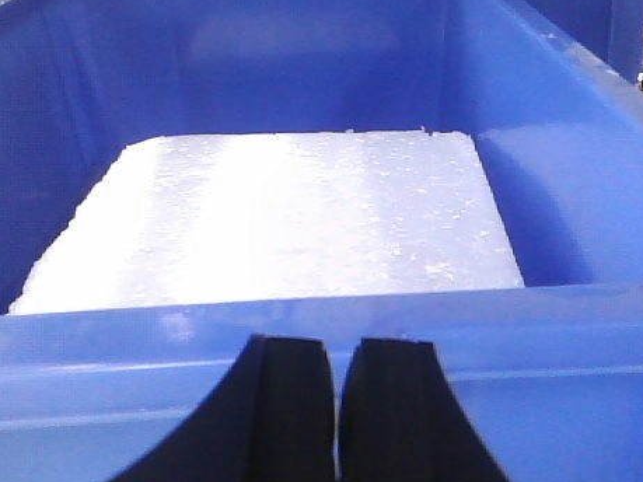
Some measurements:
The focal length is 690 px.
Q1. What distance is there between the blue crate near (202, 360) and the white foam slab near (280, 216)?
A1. 0.248 m.

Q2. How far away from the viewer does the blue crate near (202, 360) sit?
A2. 0.153 m.

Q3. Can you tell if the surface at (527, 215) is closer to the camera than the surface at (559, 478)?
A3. No.

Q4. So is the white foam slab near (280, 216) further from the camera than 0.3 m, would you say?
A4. Yes.

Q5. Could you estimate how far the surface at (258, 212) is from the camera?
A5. 0.402 m.

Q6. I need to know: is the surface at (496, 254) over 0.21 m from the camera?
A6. Yes.

